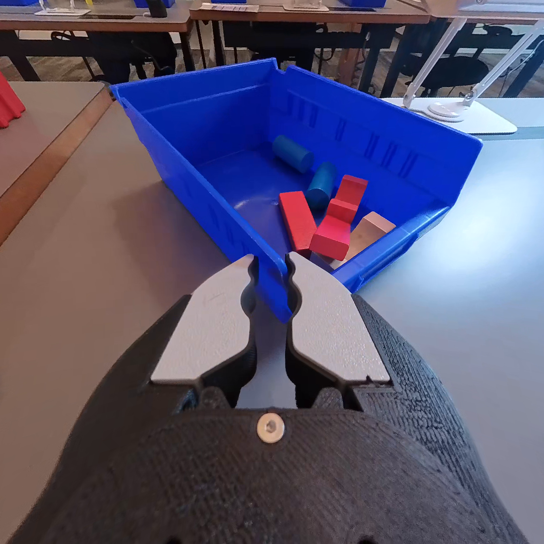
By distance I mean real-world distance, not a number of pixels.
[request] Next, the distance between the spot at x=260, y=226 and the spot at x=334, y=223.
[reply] 8.4 cm
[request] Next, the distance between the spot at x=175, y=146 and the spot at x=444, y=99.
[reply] 58.5 cm
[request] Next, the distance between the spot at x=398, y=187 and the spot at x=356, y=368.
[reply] 25.0 cm
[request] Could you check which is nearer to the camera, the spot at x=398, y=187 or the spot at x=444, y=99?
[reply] the spot at x=398, y=187
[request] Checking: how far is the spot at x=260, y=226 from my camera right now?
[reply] 26.5 cm
